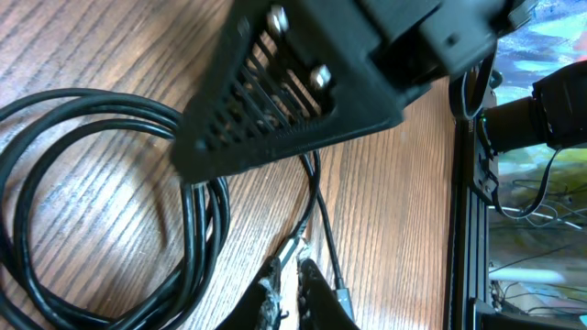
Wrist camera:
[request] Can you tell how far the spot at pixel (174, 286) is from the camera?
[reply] 15.1 cm
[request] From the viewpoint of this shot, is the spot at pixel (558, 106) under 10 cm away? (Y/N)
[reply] N
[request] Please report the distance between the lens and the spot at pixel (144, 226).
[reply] 15.8 cm
